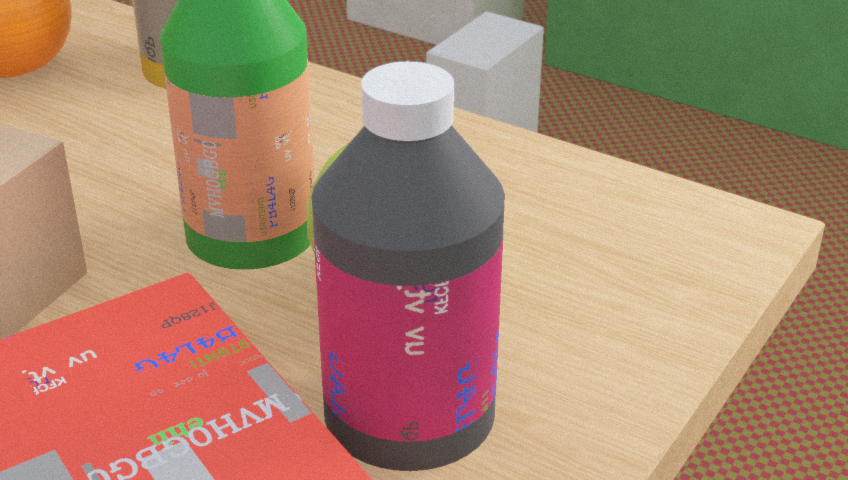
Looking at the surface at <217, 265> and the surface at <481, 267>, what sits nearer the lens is the surface at <481, 267>.
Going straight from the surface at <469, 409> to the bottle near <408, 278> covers 6.9 cm.
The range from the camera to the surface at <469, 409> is 45.5 cm.
